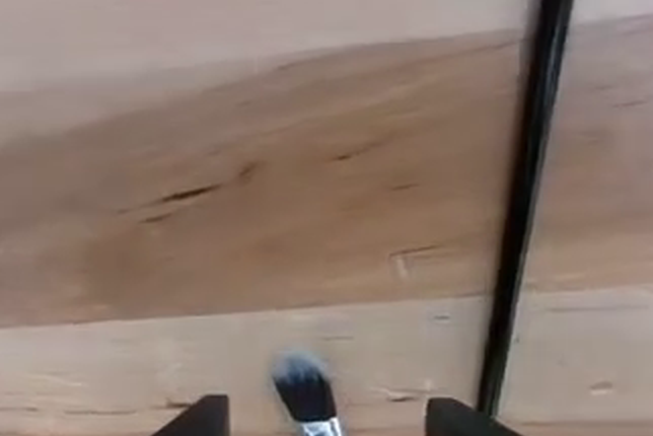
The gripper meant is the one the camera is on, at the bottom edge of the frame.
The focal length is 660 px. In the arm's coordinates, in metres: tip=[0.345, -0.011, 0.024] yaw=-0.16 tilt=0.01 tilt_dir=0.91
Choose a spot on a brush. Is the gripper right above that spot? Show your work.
Brush: pixel (303, 382)
Going straight down, the gripper lands at: (316, 387)
Error right in the image ≈ -0.002 m
Error up in the image ≈ 0.001 m
Image right, in the arm's axes = (cos(yaw), sin(yaw)) = (cos(-0.16), sin(-0.16)) = (0.987, -0.159)
Image up, in the arm's axes = (-sin(yaw), cos(yaw)) = (0.159, 0.987)
Move = error right * image right + error up * image up = -0.002 * (0.987, -0.159) + 0.001 * (0.159, 0.987) = (-0.002, 0.001) m
New position = tip + move = (0.345, -0.011) + (-0.002, 0.001) = (0.343, -0.010) m
Length of the move = sqrt((-0.002)^2 + 0.001^2) = 0.002 m
Lined up (within 0.02 m)? 0.002 < 0.02, so yes
